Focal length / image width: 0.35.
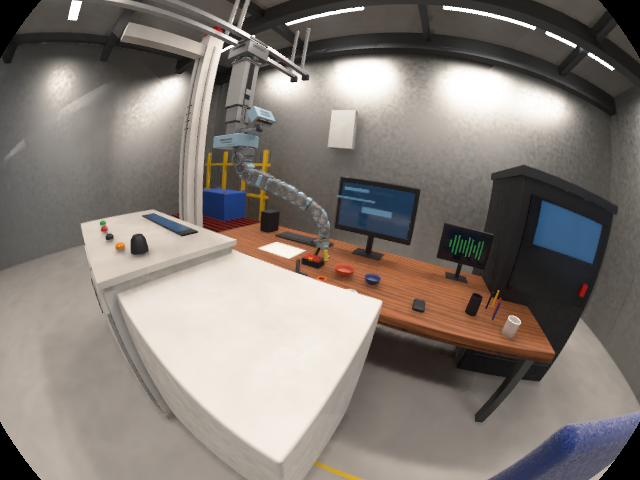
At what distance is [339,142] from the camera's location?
11.651 feet

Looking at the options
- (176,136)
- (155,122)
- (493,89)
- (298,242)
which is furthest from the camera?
(176,136)

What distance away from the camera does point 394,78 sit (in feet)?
9.69

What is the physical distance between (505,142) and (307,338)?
3.89m

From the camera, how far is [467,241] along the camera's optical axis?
1.47 metres

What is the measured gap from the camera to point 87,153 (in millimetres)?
2377

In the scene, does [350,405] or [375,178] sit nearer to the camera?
[350,405]

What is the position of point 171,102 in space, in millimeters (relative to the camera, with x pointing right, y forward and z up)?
(-3538, 3732, 3276)

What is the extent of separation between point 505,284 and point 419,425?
1.16 meters

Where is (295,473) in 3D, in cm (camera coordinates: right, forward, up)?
(-7.7, 41.3, -73.0)

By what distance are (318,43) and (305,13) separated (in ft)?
4.36

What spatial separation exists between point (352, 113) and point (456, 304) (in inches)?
131.74

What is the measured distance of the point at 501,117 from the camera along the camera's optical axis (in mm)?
2296

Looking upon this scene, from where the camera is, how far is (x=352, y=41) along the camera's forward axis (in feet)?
9.34

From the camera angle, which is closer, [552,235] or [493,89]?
[552,235]

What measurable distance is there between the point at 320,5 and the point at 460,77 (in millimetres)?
2437

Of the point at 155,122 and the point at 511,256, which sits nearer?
the point at 511,256

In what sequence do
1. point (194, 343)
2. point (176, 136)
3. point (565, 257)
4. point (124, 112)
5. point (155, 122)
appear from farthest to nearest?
point (176, 136), point (155, 122), point (124, 112), point (565, 257), point (194, 343)

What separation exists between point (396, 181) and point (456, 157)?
1093 mm

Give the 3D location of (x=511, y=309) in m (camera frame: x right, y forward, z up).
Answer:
(1.347, 1.095, -0.489)

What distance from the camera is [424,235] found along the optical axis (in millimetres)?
3373

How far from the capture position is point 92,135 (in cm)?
234.7

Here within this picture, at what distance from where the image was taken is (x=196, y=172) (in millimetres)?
2387
